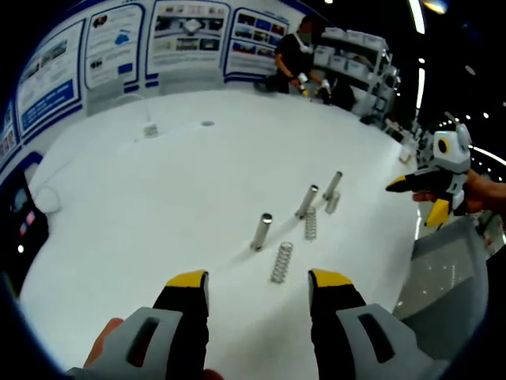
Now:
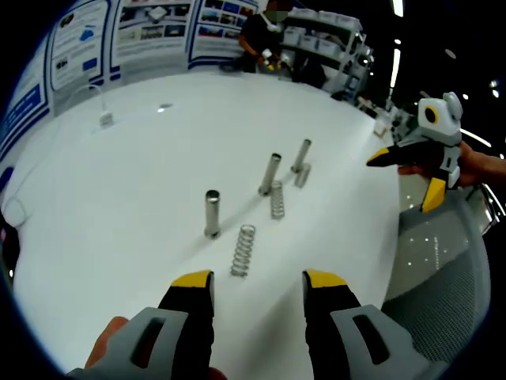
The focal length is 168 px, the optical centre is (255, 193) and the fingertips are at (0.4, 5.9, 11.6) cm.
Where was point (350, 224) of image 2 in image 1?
[369, 246]
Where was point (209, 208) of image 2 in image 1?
[261, 227]
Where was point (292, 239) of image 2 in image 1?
[320, 256]
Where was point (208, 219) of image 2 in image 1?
[257, 235]
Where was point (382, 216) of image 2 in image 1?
[399, 238]
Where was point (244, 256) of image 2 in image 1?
[282, 267]
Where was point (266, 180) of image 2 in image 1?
[303, 206]
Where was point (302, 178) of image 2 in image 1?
[332, 205]
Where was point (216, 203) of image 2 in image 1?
[269, 224]
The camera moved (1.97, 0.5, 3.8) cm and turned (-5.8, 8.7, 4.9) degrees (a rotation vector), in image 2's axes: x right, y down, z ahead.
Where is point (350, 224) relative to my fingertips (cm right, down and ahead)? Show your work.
In image 1: (369, 246)
Lens distortion: too large to triangulate
Depth ~ 21.2 cm
Right of the camera ~ 13.7 cm
Down from the camera ~ 4.4 cm
From the fingertips = (right, down, depth) - fingertips = (13.7, 4.4, 21.2) - (0.4, 5.9, 11.6) = (13.3, -1.5, 9.6) cm
If I closed now, would that point be between the fingertips? no
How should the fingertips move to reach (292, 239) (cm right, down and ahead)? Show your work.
In image 1: (320, 256)
Lens distortion: small
Without the rotation = (320, 256) rotated by (5.8, -8.7, -4.9) degrees = (295, 231)
Parallax in y = 231 - 239 = -8 px, too small to triangulate
Depth ~ 17.9 cm
Right of the camera ~ 4.1 cm
Down from the camera ~ 5.1 cm
From the fingertips = (right, down, depth) - fingertips = (4.1, 5.1, 17.9) - (0.4, 5.9, 11.6) = (3.7, -0.8, 6.3) cm
If I closed now, would that point be between the fingertips? no
